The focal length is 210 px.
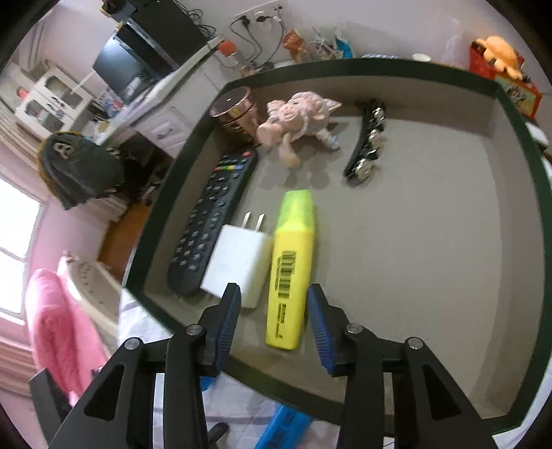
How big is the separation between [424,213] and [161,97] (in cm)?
80.6

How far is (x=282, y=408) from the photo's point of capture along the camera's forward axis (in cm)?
10.3

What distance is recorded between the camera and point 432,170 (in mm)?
118

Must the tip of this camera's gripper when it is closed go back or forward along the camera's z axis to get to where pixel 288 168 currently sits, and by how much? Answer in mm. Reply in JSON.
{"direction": "forward", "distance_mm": 44}

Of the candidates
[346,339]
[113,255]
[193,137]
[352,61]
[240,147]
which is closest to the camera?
[346,339]

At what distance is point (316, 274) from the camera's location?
0.13 metres

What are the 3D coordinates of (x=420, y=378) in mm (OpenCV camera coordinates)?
(48, 46, 45)

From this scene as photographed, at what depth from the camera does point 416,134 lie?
13.1cm

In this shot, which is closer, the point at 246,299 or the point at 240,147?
the point at 246,299

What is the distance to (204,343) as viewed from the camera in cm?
7.1

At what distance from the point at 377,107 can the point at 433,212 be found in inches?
3.91

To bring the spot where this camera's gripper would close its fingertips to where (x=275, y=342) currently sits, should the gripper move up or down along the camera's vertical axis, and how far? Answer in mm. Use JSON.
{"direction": "down", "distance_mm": 28}

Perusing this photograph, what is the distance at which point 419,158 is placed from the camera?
4.90 inches

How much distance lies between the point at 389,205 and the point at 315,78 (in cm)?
13.0

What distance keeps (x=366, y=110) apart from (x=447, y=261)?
137mm

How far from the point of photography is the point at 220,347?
0.07 m

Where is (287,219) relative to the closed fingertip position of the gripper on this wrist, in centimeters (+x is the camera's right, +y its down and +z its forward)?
(0.8, -4.7, 0.6)

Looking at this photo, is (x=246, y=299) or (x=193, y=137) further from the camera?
(x=193, y=137)

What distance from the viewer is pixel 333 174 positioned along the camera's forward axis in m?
0.15

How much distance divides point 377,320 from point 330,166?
11.6cm

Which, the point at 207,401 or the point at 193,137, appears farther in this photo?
the point at 193,137

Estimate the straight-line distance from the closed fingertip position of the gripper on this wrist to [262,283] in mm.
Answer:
12

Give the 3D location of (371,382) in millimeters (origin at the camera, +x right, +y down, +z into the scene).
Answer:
(30, 44, 48)

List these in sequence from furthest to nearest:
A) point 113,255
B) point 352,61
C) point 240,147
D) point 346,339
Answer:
1. point 113,255
2. point 240,147
3. point 352,61
4. point 346,339

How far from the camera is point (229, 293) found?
103mm

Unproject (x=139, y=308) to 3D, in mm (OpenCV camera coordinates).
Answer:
(-150, 82, 197)

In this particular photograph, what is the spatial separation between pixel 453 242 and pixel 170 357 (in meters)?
0.16
